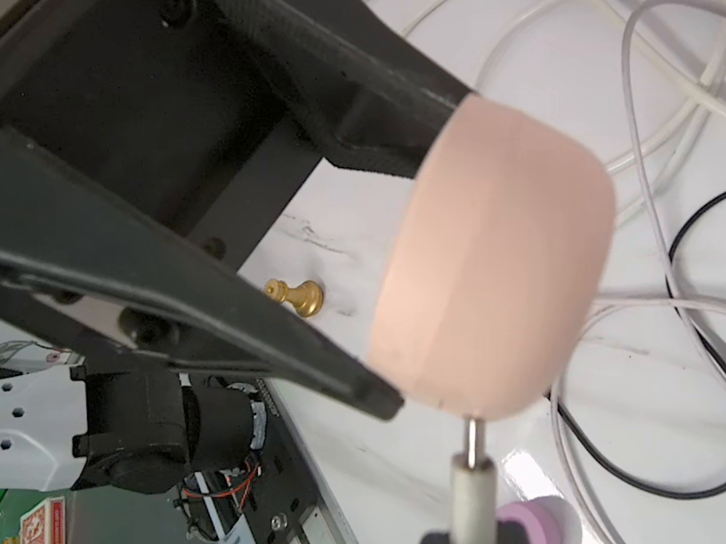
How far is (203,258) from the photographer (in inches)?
3.82

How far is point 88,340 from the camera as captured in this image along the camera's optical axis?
0.462ft

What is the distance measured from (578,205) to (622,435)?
0.288 meters

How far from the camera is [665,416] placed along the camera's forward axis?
0.307m

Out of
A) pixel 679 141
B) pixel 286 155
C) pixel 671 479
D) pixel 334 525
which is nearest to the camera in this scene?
pixel 286 155

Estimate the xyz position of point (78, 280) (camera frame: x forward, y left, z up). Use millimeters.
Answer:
(100, 43, -1)

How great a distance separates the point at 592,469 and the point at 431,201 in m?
0.305

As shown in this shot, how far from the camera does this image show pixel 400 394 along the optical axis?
0.089 m

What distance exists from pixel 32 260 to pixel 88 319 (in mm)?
28

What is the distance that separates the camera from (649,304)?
0.315m

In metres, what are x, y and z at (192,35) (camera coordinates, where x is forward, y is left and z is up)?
(0.130, 0.035, 0.047)

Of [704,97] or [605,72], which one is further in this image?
[605,72]

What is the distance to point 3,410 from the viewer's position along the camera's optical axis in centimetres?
40.5

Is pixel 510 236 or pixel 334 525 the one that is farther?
pixel 334 525

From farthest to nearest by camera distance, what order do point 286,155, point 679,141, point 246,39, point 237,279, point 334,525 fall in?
point 334,525 > point 679,141 > point 286,155 > point 246,39 > point 237,279

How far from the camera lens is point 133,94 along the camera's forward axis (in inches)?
5.01

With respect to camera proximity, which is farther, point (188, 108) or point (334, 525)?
point (334, 525)

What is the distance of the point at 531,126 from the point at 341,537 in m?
0.431

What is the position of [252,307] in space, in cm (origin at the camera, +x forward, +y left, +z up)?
(9.4, 1.6, -0.5)

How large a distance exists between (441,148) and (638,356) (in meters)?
0.292

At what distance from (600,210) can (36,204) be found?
0.088 m

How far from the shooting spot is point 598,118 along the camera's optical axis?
0.364 meters

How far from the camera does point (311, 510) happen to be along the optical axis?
0.482m
